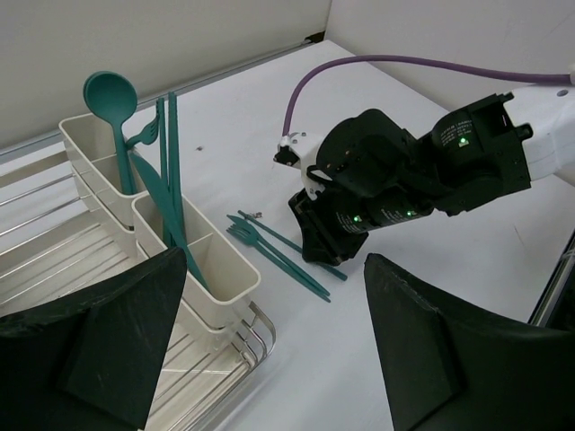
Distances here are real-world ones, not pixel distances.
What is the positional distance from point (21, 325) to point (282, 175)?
0.540 meters

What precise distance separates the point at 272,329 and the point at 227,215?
26.3 cm

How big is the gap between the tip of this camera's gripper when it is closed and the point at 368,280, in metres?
0.040

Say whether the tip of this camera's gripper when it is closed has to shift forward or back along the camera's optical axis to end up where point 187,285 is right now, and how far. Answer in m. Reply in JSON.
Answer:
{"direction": "forward", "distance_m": 0.125}

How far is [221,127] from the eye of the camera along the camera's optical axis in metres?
0.649

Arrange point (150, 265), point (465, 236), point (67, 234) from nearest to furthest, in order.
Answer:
point (150, 265) < point (67, 234) < point (465, 236)

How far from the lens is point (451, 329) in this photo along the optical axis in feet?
0.234

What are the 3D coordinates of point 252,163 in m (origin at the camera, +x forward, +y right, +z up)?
(0.602, -0.059, 0.093)

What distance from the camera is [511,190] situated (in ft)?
0.968

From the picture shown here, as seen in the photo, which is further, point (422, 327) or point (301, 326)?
point (301, 326)

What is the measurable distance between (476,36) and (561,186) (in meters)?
0.345

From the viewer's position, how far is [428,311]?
8.3 centimetres

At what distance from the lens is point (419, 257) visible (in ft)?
1.761

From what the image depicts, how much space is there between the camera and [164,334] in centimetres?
12.7

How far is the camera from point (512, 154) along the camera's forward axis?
0.893 feet

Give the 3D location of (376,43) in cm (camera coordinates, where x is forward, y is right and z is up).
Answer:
(85.3, 21.7, 42.6)

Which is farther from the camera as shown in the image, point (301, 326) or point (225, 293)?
point (301, 326)

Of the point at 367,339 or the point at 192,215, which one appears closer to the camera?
the point at 192,215

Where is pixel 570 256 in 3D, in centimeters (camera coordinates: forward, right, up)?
(58.5, 47.5, -6.3)

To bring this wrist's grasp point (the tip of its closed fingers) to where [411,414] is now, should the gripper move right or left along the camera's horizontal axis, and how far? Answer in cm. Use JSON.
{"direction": "right", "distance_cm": 3.9}

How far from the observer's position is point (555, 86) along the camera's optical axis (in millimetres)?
270

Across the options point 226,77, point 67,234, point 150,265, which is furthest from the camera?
point 226,77

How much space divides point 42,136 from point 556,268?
0.877 m

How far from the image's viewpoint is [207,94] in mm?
703

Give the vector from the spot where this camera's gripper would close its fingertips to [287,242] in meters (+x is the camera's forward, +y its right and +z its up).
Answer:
(0.364, 0.005, -0.018)

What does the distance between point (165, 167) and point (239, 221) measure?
0.227 meters

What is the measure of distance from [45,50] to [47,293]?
36.6cm
